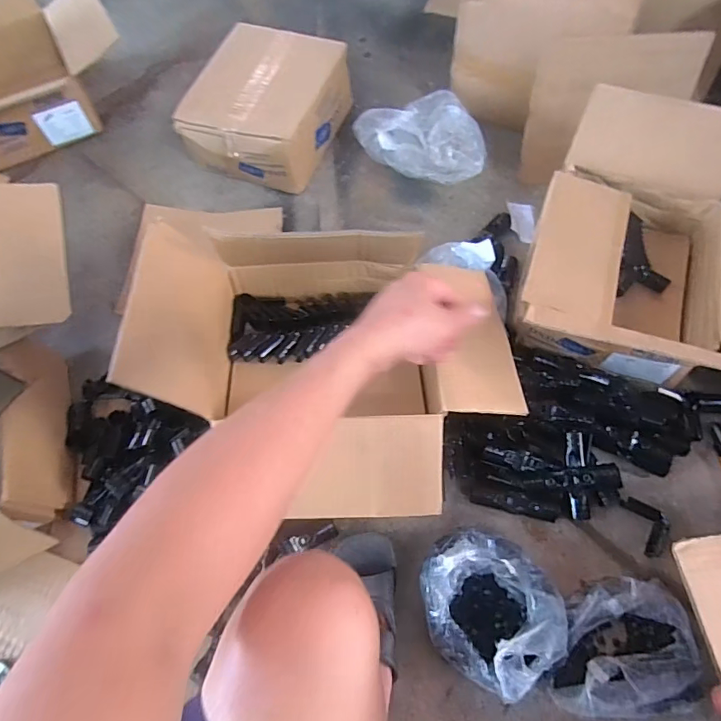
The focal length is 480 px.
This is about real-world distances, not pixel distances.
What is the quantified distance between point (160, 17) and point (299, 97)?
0.820 meters

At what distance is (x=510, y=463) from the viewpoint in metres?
0.732

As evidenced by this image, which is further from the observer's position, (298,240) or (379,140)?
(379,140)

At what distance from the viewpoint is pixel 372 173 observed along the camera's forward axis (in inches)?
42.33

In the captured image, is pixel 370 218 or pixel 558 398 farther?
pixel 370 218

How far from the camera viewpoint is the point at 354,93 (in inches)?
48.36

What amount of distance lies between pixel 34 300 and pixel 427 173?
0.787 meters

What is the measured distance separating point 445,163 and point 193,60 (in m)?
0.828

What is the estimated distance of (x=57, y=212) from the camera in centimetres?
88.9

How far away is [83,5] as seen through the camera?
3.738ft

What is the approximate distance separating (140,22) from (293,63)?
29.03 inches

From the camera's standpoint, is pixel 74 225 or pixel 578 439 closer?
pixel 578 439

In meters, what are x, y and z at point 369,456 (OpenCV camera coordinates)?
(0.012, 0.128, 0.633)

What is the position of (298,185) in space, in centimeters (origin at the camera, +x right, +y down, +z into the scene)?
(-13.6, -38.6, 104.9)

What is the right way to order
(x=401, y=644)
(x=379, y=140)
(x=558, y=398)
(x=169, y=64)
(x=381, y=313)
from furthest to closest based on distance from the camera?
1. (x=169, y=64)
2. (x=379, y=140)
3. (x=558, y=398)
4. (x=401, y=644)
5. (x=381, y=313)

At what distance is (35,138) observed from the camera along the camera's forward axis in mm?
1132

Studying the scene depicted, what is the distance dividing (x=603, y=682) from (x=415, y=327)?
0.562m

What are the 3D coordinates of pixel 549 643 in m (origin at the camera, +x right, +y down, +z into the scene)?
(0.242, 0.362, 0.608)

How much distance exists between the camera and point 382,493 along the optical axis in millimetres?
639

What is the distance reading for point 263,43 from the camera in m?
1.105

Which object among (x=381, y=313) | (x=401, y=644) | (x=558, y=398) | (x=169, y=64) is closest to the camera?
(x=381, y=313)

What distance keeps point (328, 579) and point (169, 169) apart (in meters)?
1.091

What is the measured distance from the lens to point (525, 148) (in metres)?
0.995
